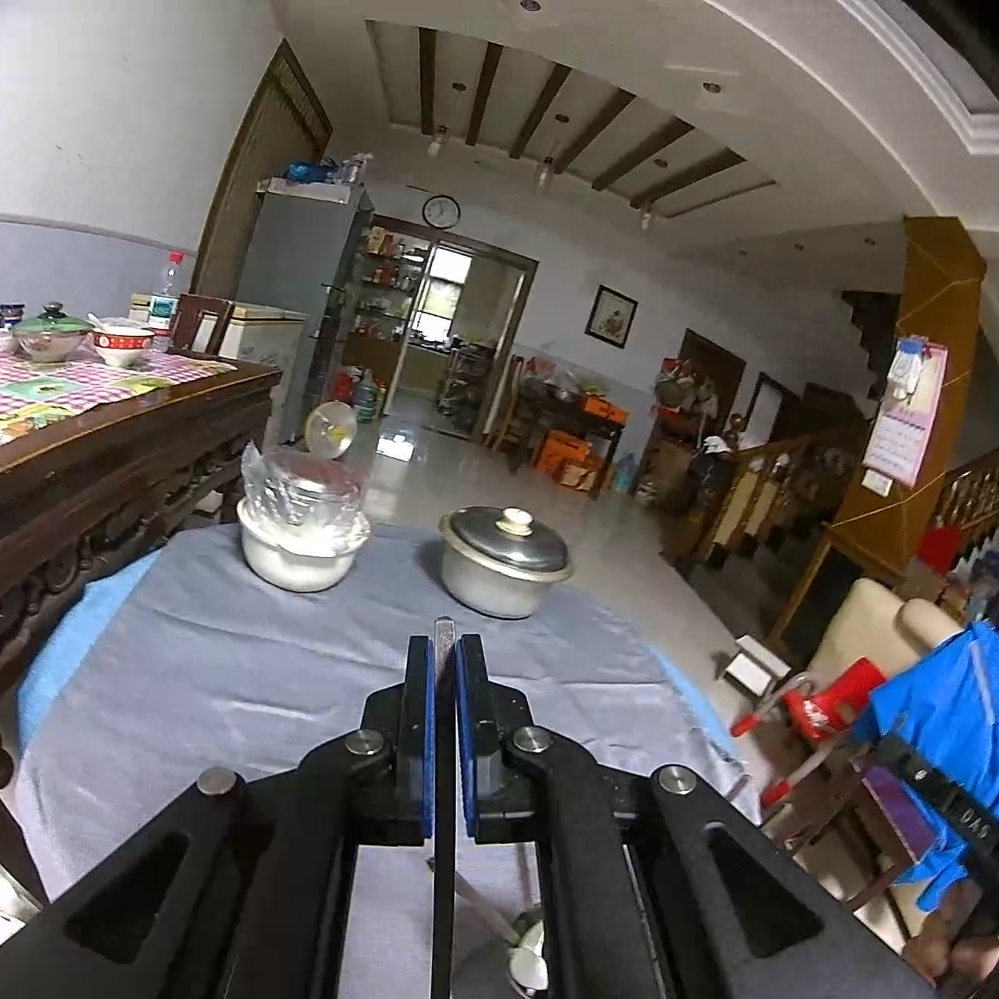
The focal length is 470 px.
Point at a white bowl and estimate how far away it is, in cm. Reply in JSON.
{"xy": [303, 574], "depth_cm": 58.2}
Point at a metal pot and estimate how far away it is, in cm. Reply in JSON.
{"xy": [503, 559], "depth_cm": 65.6}
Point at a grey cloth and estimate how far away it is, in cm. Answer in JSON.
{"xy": [213, 667], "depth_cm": 43.5}
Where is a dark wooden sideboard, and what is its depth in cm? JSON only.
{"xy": [72, 522], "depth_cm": 38.6}
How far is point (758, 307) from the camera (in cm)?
418.2
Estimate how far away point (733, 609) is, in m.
2.489
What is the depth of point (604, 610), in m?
0.830
